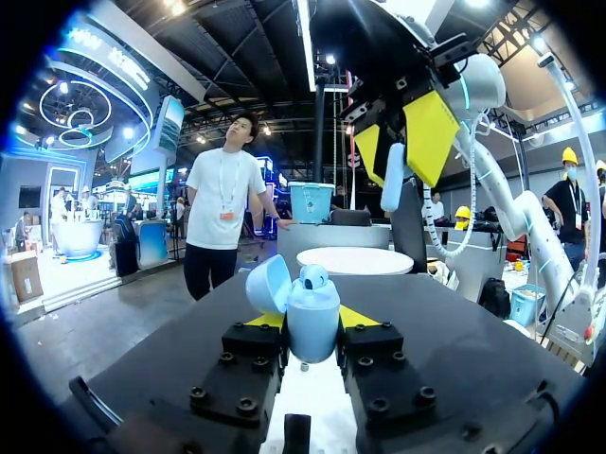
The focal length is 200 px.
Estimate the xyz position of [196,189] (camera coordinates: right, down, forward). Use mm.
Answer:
(-620, -225, 925)

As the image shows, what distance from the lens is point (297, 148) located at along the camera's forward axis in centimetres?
621.0

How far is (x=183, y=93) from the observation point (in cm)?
251.8

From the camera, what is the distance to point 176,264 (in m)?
2.805

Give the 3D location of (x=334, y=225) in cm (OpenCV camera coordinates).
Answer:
(15.9, -4.3, 140.1)

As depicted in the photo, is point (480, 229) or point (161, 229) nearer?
point (480, 229)

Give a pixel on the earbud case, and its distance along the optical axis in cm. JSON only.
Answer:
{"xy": [315, 331], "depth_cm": 8.6}

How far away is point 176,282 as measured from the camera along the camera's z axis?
2148 millimetres

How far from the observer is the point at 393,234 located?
1378mm

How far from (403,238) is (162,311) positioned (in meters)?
2.093

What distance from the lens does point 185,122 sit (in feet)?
16.608

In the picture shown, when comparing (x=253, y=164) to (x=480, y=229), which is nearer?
(x=253, y=164)

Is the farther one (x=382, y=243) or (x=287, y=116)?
(x=287, y=116)

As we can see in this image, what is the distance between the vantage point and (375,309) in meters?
0.391

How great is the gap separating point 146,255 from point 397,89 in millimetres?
3277

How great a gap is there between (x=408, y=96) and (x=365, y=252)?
120.4 cm

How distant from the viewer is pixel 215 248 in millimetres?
961

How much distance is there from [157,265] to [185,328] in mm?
3043
